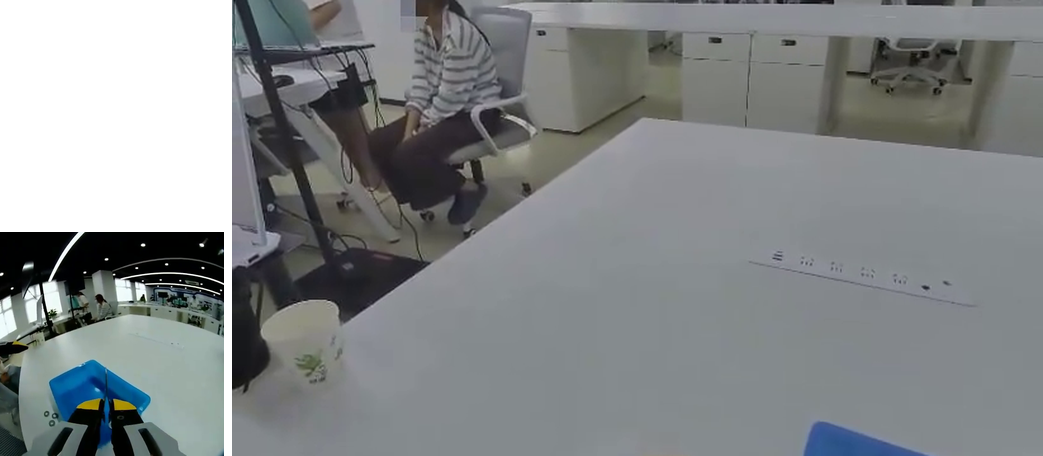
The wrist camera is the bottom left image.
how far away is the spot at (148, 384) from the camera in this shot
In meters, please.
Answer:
Its depth is about 0.212 m.
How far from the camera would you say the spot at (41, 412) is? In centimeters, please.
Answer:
About 14.0 cm from the camera.
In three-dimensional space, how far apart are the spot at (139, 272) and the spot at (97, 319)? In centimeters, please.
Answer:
~380.9 cm
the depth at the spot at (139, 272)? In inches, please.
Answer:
Roughly 147.9 in.
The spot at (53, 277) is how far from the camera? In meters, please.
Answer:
Around 2.790 m.
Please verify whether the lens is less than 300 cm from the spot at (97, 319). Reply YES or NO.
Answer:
YES
